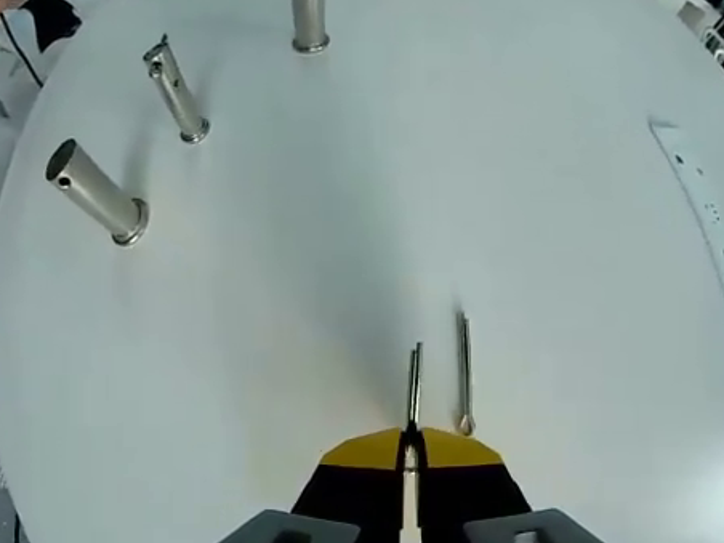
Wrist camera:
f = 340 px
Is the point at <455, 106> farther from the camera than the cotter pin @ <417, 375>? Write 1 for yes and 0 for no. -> 1
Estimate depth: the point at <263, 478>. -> 12.1cm
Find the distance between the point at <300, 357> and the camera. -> 13.7cm
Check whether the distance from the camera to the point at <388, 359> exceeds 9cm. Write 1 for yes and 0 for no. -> 1
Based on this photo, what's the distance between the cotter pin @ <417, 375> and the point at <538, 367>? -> 5.9cm
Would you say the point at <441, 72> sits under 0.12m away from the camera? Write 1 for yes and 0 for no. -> 0
